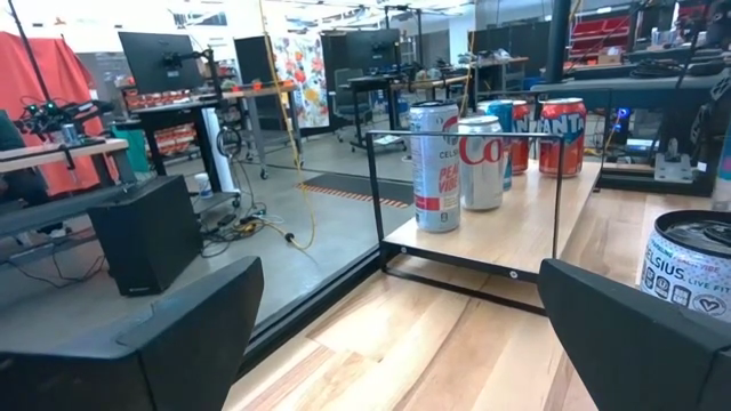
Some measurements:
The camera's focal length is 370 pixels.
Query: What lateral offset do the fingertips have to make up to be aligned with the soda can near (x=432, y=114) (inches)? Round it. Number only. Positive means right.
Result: 2
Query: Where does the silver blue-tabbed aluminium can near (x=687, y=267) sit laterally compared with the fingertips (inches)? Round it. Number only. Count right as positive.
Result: 8
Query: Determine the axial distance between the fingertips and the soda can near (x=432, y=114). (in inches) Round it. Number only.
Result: 13
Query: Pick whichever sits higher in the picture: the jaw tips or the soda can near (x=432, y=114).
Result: the soda can near (x=432, y=114)
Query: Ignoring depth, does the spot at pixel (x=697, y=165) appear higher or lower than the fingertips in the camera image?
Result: higher
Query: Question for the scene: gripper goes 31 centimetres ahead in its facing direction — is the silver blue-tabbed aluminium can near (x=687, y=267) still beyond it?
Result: no
